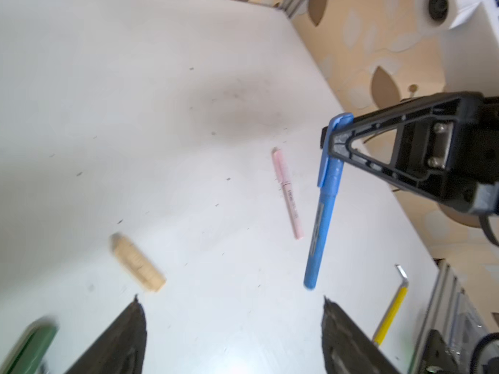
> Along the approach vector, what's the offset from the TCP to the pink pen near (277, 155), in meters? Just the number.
0.303
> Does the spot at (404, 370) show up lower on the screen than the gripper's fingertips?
yes
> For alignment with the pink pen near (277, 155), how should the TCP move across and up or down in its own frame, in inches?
2.9 right, then 2.2 down
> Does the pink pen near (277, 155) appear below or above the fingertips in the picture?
above
